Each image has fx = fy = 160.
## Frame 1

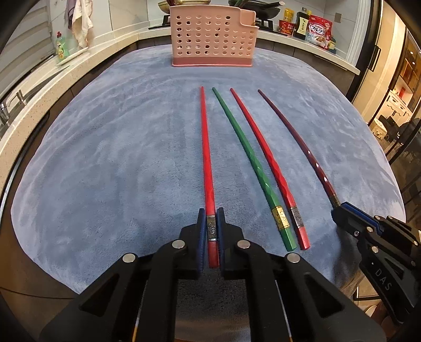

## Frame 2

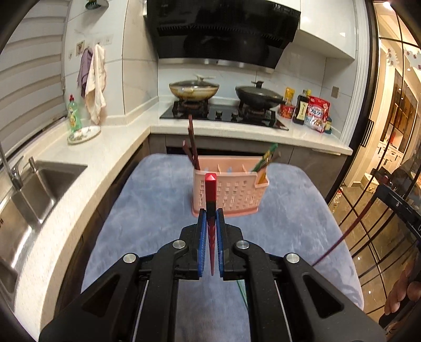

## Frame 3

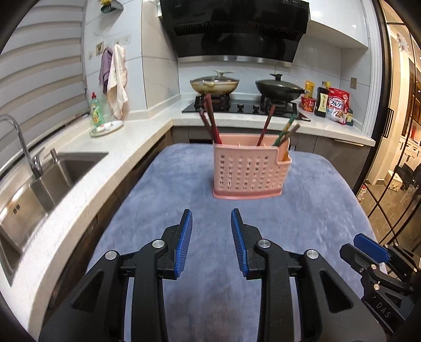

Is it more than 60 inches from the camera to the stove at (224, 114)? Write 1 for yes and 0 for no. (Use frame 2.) 0
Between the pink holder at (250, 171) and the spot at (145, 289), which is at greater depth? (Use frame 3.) The pink holder at (250, 171)
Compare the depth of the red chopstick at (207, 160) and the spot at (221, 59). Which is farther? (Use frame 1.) The spot at (221, 59)
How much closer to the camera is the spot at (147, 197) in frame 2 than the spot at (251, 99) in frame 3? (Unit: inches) 29.1 inches
